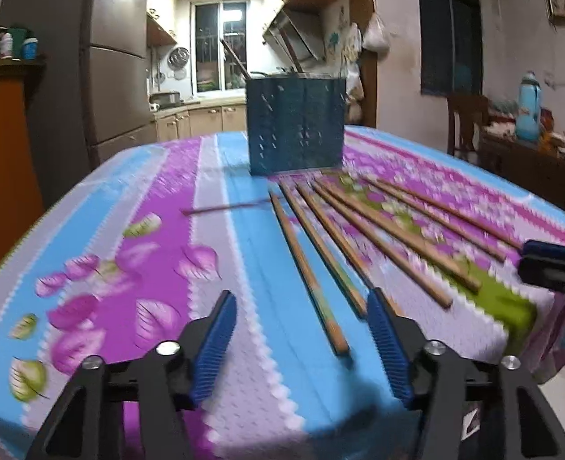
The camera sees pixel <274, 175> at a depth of 0.389 meters.
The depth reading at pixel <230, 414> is 0.102 meters.
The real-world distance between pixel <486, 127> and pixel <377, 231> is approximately 1.280 meters.
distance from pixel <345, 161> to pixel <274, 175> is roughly 0.136 meters
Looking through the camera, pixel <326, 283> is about 0.182 meters away.
